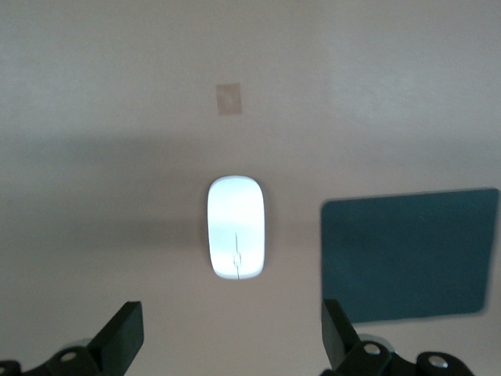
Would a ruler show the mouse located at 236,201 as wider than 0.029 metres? Yes
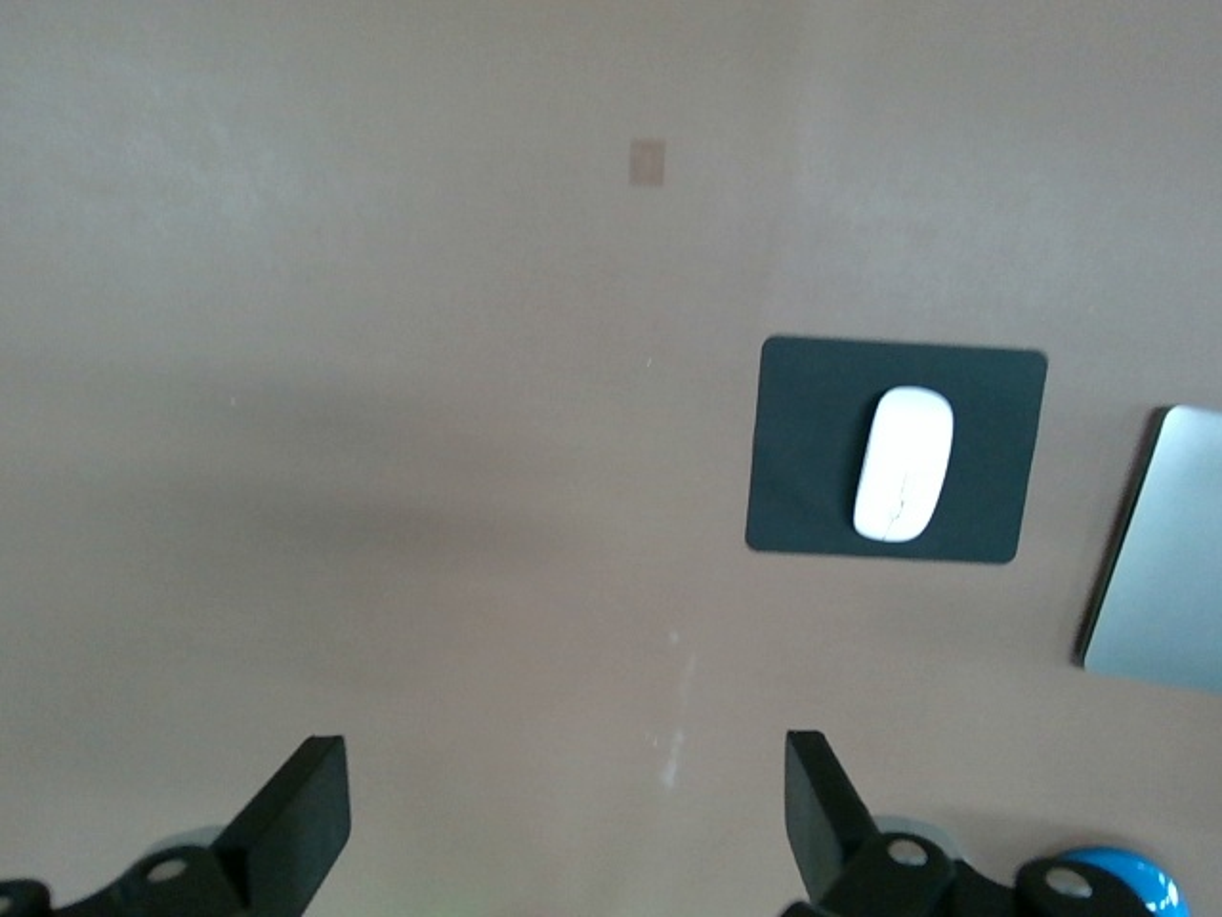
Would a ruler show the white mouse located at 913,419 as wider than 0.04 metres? Yes
